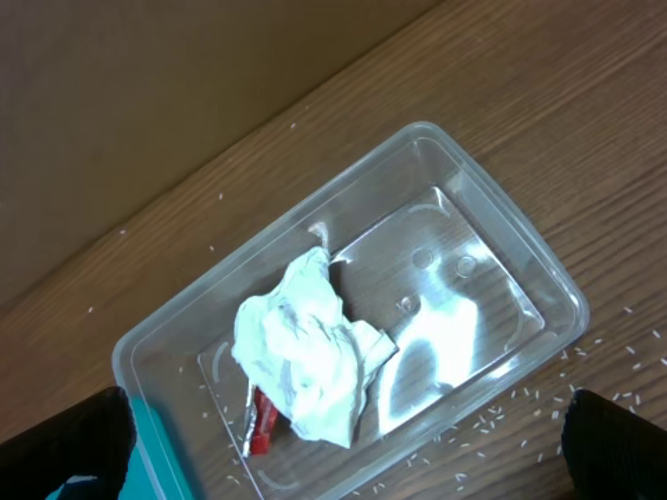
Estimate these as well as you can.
Does the camera see the spot at 489,82 at a greater distance than the spot at 630,167?
Yes
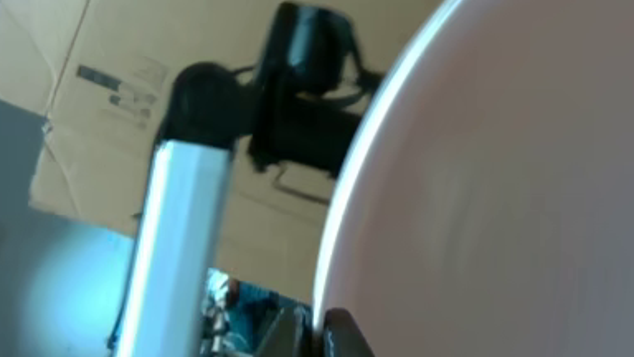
Does the camera see the spot at 218,258 at a greater distance than the spot at 514,238?
Yes
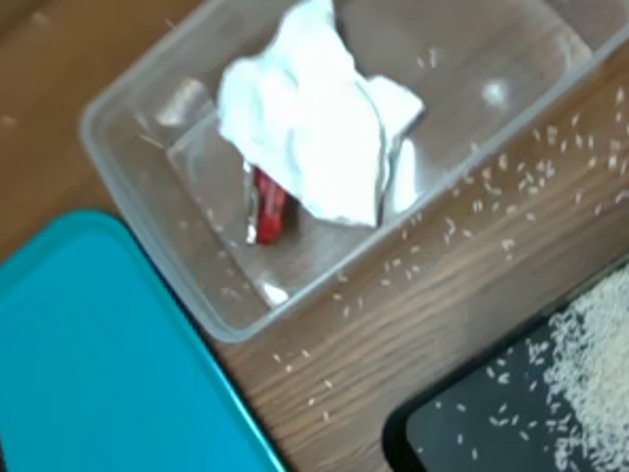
Does the camera see the spot at 511,318 at a greater distance than the spot at 58,106?
No
